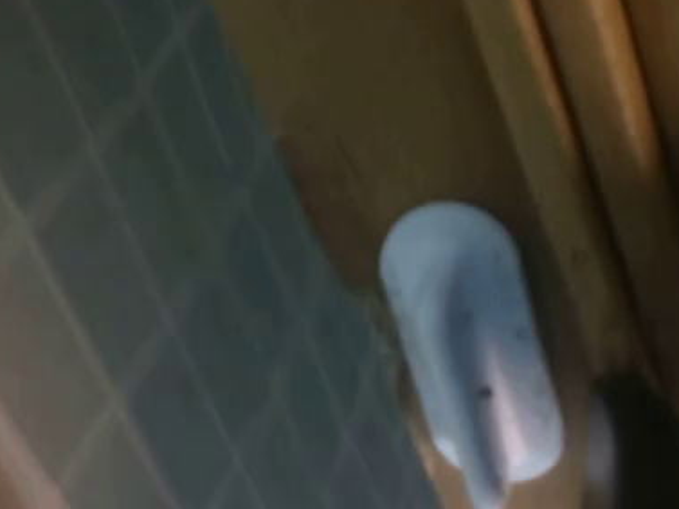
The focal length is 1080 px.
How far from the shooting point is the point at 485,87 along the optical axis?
4.06 inches

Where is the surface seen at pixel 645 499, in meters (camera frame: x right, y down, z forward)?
(0.024, 0.019, 0.084)

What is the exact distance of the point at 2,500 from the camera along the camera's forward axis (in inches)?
7.40

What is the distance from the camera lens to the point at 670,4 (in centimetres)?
9.2

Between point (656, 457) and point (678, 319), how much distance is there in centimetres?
2.5

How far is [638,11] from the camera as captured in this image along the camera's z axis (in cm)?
9.3

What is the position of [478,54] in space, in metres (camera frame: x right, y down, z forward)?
(0.013, -0.019, 0.101)

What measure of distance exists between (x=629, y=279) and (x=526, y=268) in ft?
0.035

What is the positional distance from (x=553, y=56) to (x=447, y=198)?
0.069ft

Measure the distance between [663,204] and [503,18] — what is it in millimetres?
24

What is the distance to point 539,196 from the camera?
10.6cm

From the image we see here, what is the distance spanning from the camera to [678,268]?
10.7 cm

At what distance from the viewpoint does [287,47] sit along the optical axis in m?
0.108

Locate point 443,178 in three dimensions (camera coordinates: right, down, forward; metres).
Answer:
(0.011, -0.008, 0.111)

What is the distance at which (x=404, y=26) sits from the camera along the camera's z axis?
0.337 feet

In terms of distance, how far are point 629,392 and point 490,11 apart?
0.039 metres

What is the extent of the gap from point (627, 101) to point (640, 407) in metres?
0.028

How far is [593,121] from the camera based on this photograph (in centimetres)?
9.9
